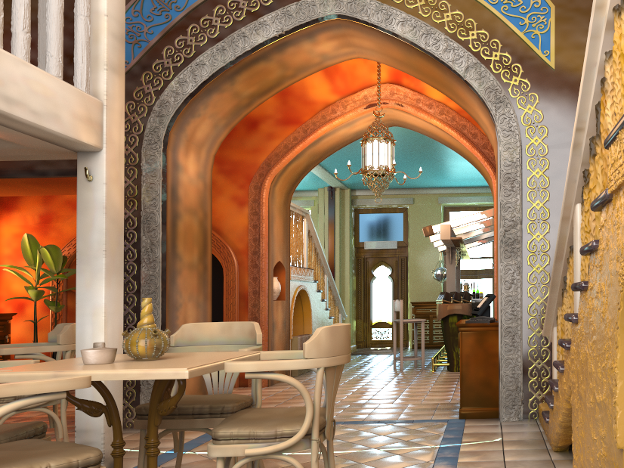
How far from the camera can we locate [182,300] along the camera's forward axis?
791 cm

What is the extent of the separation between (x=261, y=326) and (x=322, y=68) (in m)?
4.12

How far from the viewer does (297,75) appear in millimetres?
8506

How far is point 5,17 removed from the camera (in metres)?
8.35

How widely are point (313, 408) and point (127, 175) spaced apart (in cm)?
508

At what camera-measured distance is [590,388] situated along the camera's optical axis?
3083 millimetres

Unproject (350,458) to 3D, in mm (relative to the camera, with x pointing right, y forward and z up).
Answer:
(324, 5302, -1850)

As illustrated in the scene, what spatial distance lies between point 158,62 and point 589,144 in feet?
18.0

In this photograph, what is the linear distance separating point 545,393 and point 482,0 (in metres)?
4.31

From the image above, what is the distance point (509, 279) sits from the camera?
650cm

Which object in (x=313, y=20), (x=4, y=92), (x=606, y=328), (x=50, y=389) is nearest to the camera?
(x=606, y=328)

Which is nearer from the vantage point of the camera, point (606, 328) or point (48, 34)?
point (606, 328)

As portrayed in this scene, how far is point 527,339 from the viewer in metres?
6.48

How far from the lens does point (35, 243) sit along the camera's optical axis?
36.3ft

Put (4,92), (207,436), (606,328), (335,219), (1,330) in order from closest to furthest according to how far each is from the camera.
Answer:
(606,328)
(4,92)
(207,436)
(1,330)
(335,219)

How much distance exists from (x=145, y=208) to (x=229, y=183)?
3.44 m

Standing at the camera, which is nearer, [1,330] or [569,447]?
[569,447]

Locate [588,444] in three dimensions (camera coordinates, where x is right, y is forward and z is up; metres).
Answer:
(1.46, 3.15, -1.12)

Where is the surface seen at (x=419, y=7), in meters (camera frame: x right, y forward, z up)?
(1.12, 7.16, 2.45)

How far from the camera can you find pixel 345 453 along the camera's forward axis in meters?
5.51

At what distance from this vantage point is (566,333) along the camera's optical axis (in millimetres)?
4659

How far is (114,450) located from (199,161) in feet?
16.9
